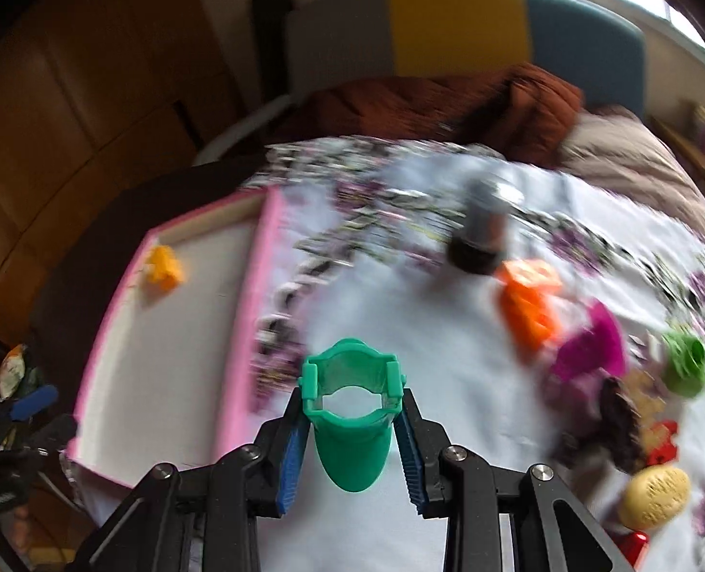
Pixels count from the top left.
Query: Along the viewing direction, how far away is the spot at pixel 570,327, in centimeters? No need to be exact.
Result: 17 cm
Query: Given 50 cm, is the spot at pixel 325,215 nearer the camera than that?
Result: yes
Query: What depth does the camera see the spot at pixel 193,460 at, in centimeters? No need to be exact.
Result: 15 cm
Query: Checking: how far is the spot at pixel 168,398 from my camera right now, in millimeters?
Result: 189 mm
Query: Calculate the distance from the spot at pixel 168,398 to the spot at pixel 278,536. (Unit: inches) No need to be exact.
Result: 5 in
